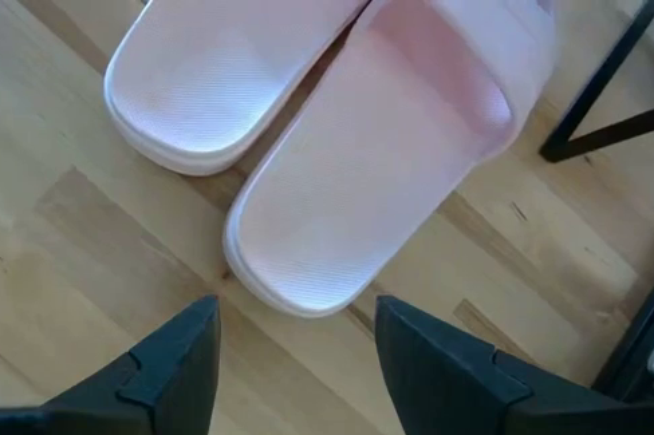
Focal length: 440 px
Lining my fingers up with the pale pink slide at column 420, row 105 takes a sideways move of 66 millimeters right.
For pointing at the pale pink slide at column 420, row 105, the required shift in the wrist image is up.
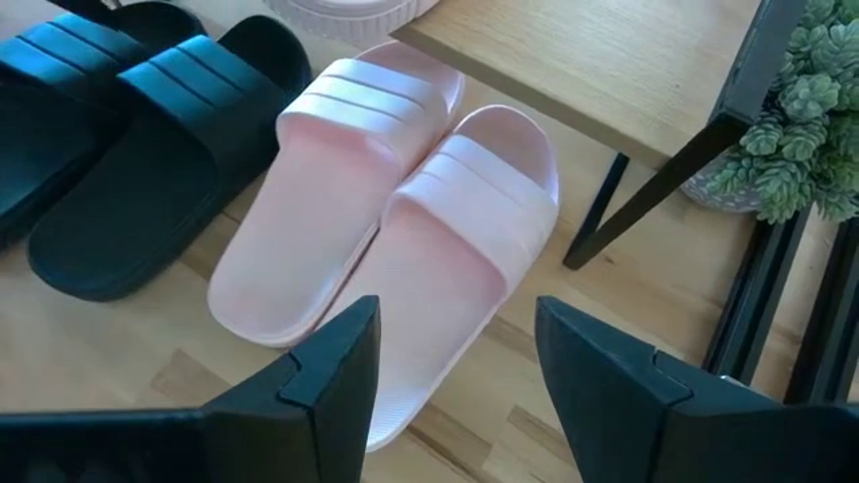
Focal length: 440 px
Lining my fingers up with the pale pink slide at column 353, row 20 takes a sideways move of 40 millimeters left.
For pointing at the pale pink slide at column 353, row 20, the required shift in the wrist image is up.
